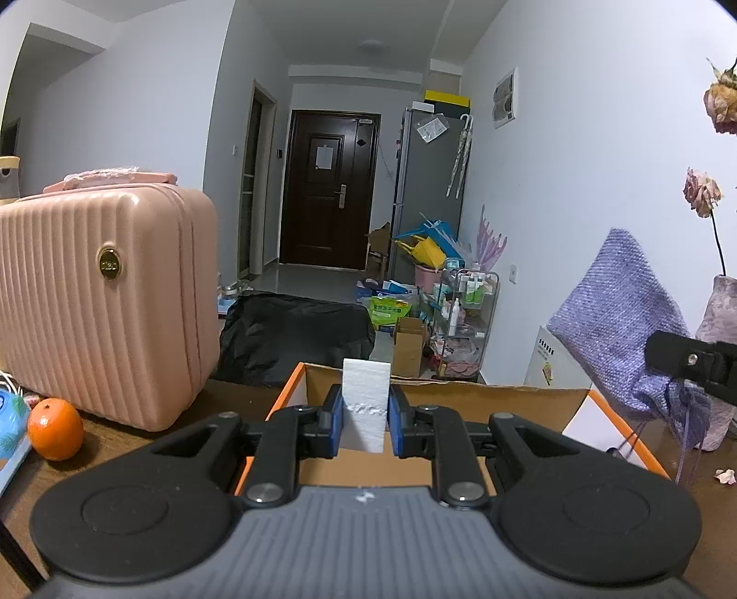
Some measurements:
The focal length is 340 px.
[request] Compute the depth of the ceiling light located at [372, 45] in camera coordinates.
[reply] 288.4 centimeters
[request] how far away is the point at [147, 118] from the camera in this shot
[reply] 196.6 centimeters
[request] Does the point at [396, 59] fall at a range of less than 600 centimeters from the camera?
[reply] yes
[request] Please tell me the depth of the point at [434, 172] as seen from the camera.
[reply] 259.6 centimeters
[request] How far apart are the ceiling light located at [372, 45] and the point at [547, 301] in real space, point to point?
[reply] 327.6 centimeters
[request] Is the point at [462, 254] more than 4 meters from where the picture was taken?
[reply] no
